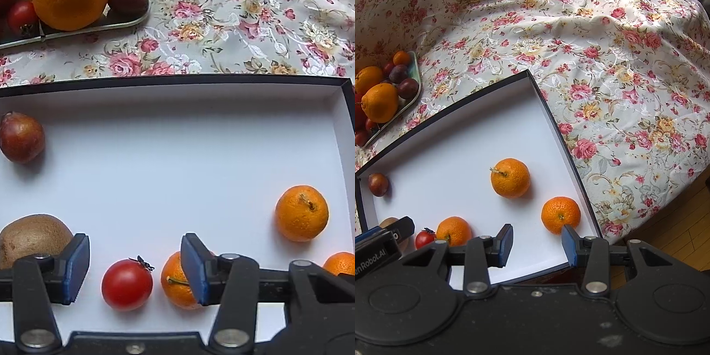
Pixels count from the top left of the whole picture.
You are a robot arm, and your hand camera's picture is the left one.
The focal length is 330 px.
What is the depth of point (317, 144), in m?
0.272
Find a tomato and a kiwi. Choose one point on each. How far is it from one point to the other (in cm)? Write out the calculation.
Tomato: at (127, 284), depth ≈ 21.2 cm
Kiwi: at (32, 237), depth ≈ 20.5 cm
Offset across the image ≈ 7.0 cm
Depth offset = 21.2 − 20.5 = 0.7 cm
Distance = √(offset across the image² + depth offset²) = √(7.0² + 0.7²) = 7.0 cm
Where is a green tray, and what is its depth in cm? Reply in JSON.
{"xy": [133, 18], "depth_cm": 29.8}
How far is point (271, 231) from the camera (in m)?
0.251
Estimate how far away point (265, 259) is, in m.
0.245
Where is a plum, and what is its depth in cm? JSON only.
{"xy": [21, 137], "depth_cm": 23.3}
